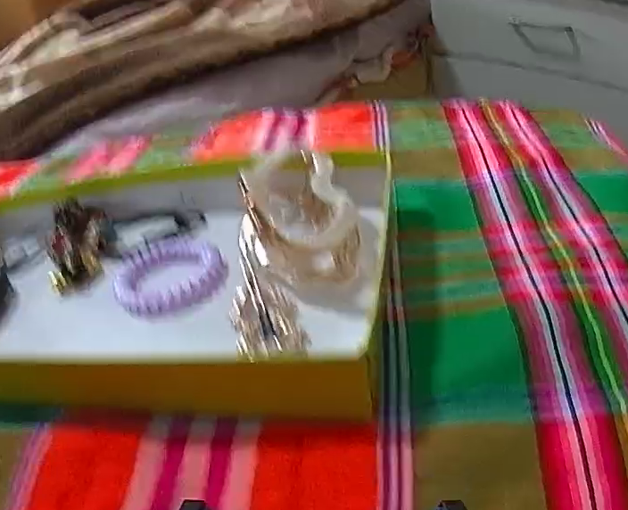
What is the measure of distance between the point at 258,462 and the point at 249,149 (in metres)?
0.247

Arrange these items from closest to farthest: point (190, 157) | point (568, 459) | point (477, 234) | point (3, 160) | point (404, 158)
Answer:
1. point (568, 459)
2. point (477, 234)
3. point (404, 158)
4. point (190, 157)
5. point (3, 160)

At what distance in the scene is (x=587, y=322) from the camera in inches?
7.92

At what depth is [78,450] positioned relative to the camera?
0.181 metres

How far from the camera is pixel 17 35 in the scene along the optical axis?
185.5 cm

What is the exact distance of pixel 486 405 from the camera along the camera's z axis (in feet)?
0.574

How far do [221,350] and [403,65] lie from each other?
81.5 centimetres

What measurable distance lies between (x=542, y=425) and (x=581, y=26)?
754 mm

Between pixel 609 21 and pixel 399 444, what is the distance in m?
0.771

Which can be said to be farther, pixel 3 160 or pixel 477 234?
pixel 3 160

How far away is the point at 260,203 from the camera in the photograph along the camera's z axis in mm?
235

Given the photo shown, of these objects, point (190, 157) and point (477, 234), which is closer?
point (477, 234)

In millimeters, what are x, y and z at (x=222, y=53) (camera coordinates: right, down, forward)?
(-115, -264, 673)

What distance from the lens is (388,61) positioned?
0.903 metres

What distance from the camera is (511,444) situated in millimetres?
161

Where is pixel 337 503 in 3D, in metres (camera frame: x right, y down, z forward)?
(0.007, 0.074, 0.153)

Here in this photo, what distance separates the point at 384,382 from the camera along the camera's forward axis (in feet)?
0.624

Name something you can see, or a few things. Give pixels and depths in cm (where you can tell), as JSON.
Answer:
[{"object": "purple coil tie", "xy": [169, 276]}, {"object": "yellow-green tray", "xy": [109, 382], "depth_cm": 18.2}, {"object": "plaid cloth", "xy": [590, 359], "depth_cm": 18.5}]
